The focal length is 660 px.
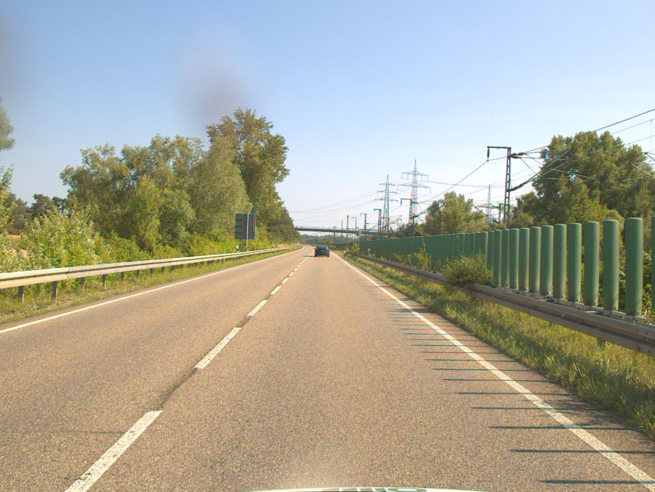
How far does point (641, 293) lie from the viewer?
841 cm

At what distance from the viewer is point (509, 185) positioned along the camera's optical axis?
44.5 meters

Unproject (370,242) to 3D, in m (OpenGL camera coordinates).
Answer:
(3.48, 0.26, -53.07)

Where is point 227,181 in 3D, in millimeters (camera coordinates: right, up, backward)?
(-10210, 6324, -67942)

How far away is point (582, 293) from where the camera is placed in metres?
10.2

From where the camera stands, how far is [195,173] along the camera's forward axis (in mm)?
68002

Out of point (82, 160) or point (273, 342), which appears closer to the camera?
point (273, 342)

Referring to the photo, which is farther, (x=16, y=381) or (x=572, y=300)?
(x=572, y=300)

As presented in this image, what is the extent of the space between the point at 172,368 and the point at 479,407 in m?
3.72

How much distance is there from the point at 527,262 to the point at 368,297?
694 centimetres

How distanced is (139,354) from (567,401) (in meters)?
5.49

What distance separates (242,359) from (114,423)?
3.27 m

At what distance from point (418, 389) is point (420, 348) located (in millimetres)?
2864

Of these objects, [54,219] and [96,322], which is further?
[54,219]

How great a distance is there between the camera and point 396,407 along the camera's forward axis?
627cm

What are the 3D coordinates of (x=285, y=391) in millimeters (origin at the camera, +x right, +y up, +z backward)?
(-442, -1457, -6985)

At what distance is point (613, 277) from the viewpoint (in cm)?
913

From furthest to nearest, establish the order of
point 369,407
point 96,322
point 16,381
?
point 96,322 > point 16,381 > point 369,407

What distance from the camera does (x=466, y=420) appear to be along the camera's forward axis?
5.70 metres

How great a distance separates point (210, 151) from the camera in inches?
2499

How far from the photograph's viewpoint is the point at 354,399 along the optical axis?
6.59 metres

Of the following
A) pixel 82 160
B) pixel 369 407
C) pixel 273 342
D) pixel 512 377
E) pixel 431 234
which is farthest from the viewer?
pixel 82 160

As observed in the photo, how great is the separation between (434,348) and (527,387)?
2671 mm
